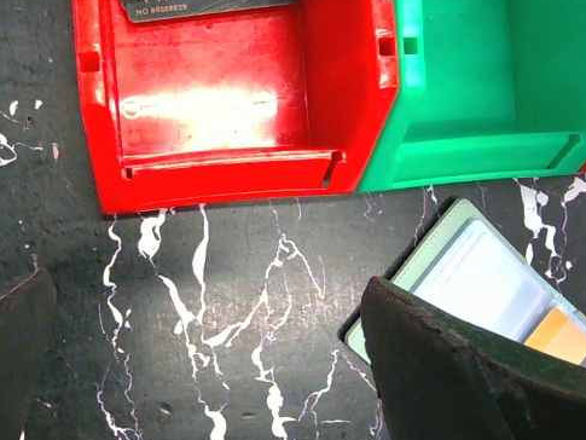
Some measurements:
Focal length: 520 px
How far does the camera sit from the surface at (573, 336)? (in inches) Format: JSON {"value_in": 12.8}
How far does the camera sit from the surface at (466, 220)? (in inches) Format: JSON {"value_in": 12.0}
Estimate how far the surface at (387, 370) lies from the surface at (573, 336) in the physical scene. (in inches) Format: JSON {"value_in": 9.3}
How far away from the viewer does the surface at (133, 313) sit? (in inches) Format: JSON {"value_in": 10.2}
